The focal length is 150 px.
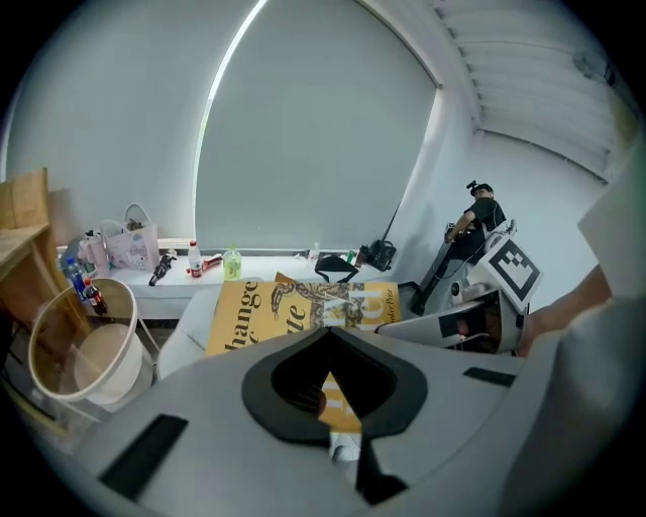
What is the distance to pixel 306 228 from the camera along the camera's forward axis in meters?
1.093

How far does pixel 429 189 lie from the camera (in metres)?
1.354

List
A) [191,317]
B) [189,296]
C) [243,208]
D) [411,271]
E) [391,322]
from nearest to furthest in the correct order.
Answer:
[391,322], [191,317], [189,296], [243,208], [411,271]

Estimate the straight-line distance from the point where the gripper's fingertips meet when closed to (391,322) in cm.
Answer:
7.0

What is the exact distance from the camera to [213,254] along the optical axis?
0.828 meters

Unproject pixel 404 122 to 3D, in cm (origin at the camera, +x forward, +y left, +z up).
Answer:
(101.8, -69.5, 121.3)

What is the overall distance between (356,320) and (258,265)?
99.3cm

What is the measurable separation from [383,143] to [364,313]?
139.1 cm

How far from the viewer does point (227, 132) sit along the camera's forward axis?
545mm

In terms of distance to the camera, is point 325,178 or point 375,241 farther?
point 375,241

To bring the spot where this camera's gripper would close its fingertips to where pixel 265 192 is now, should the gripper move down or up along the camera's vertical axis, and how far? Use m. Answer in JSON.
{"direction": "up", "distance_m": 0.431}

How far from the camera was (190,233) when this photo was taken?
73.4 cm

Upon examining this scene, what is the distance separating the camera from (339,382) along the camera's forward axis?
93 millimetres

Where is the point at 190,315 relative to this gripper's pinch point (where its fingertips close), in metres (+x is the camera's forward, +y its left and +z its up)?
(0.308, 0.496, -0.156)

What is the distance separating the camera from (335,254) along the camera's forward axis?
139.7cm

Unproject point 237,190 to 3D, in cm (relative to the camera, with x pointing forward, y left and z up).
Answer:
(72.3, 48.6, 36.5)

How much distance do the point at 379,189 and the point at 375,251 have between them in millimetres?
632

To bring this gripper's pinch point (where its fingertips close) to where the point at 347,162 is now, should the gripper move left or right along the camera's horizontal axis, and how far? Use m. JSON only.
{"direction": "right", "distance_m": 0.140}

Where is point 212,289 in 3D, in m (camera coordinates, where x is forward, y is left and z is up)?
(0.530, 0.467, -0.131)

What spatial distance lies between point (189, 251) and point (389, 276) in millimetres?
1853

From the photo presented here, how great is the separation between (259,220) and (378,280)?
1.327 meters

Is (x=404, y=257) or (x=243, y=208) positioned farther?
(x=404, y=257)

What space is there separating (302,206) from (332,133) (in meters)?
0.519

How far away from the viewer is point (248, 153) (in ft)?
2.149

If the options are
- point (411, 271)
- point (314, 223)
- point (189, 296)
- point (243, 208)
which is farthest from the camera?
point (411, 271)

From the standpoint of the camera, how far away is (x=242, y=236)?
868 millimetres

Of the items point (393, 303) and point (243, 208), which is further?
point (243, 208)
